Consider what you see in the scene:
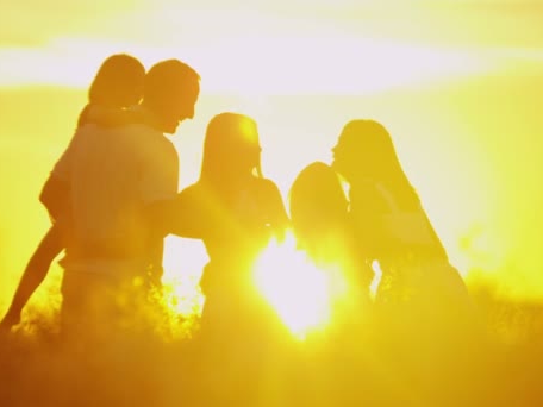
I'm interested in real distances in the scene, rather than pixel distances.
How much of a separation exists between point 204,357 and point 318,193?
1750 mm

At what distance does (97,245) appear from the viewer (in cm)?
982

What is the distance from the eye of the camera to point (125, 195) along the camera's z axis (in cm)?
980

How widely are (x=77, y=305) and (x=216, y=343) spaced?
900mm

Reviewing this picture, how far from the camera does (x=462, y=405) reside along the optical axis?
930cm

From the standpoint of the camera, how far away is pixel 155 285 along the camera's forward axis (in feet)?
32.6

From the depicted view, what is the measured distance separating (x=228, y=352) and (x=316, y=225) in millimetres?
1519

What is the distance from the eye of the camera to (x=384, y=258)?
435 inches

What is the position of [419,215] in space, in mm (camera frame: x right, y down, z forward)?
(1048, 88, 11184)

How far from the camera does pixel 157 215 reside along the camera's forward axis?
31.9 feet

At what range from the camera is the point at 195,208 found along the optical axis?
9.71m

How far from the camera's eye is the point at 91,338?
9.76 meters

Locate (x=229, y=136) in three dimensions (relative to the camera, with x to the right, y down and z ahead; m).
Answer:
(-0.26, -0.41, 9.70)

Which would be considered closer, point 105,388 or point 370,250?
point 105,388

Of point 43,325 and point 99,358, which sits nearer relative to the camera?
point 99,358

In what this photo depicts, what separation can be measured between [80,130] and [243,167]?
1.07 m

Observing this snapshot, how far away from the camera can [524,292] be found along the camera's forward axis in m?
12.1

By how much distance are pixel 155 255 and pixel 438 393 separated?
78.9 inches

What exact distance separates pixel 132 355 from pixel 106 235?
760 millimetres

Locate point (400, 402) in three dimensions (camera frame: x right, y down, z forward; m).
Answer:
(0.76, 1.17, 9.26)
